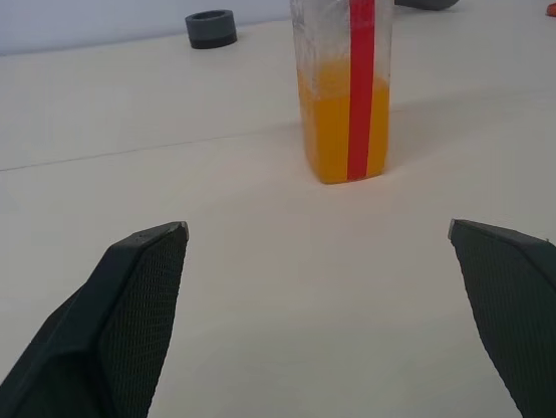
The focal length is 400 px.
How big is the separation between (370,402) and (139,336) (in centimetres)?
9.0

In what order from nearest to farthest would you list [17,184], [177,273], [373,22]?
[177,273], [373,22], [17,184]

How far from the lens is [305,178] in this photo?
25.0cm

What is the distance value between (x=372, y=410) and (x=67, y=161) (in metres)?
0.284

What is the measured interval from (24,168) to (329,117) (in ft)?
0.798

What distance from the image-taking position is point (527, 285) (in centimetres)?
7.1

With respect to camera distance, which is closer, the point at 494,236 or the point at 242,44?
the point at 494,236

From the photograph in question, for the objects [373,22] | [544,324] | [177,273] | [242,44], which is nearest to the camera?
[544,324]

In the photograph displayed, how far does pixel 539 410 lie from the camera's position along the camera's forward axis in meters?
0.067

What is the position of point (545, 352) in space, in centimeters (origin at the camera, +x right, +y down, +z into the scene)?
(4.6, 2.4, 6.7)

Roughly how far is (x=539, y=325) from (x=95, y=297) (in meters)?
0.075

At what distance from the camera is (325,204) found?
0.227 metres

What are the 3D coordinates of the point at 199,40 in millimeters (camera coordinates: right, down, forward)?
(-106, -228, 534)

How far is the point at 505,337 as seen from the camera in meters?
0.078

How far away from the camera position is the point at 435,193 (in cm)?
22.2

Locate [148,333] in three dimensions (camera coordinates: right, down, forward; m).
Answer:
(-0.024, 0.023, 0.075)

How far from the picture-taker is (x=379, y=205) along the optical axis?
0.721 feet

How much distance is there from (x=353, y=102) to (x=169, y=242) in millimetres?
145

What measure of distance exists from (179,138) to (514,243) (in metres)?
0.279

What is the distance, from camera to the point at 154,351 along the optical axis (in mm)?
78

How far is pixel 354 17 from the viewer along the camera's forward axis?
0.181 meters

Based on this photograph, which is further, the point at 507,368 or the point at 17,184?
the point at 17,184

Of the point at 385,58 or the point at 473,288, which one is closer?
the point at 473,288
